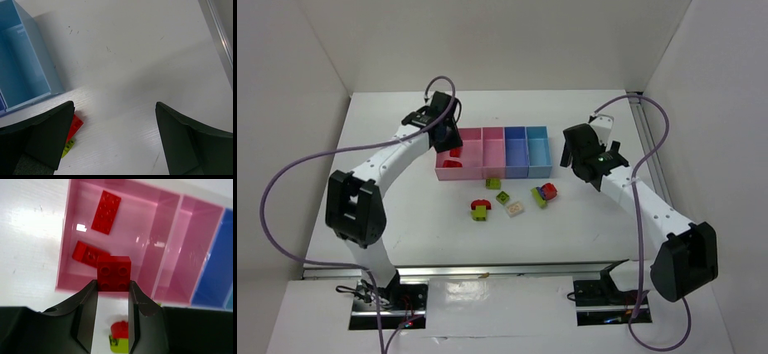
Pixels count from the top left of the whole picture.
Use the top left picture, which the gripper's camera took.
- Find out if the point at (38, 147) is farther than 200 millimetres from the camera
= No.
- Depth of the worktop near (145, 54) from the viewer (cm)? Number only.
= 31.2
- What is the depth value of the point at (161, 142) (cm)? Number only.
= 31.1
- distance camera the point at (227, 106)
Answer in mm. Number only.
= 325
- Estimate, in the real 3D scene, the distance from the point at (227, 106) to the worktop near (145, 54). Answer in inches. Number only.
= 8.8
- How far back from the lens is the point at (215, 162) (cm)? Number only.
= 5.9
